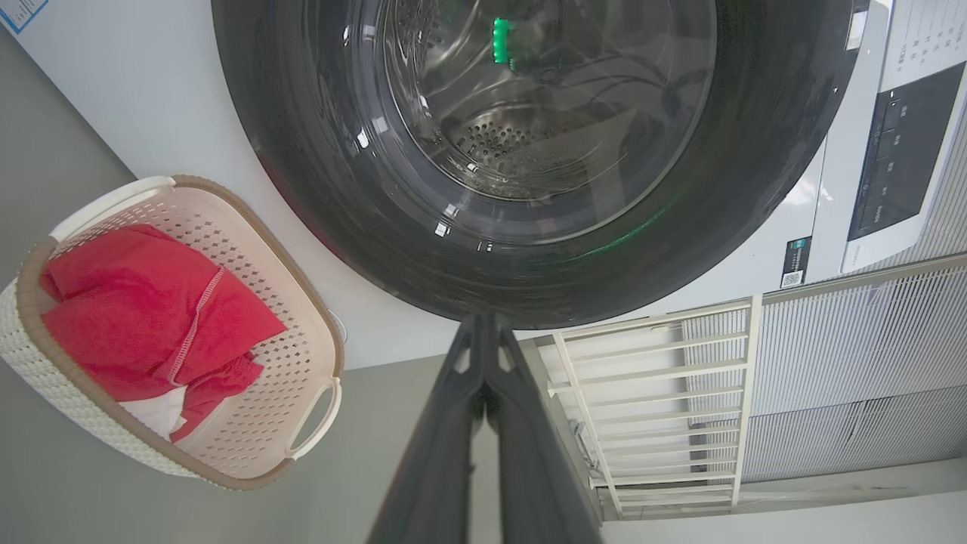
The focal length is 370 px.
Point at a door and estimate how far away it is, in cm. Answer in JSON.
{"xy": [363, 226], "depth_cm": 38.1}
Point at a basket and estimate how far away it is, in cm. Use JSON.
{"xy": [238, 428], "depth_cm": 42.6}
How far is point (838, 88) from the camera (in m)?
0.252
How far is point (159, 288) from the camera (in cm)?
33.7
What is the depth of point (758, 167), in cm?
30.0
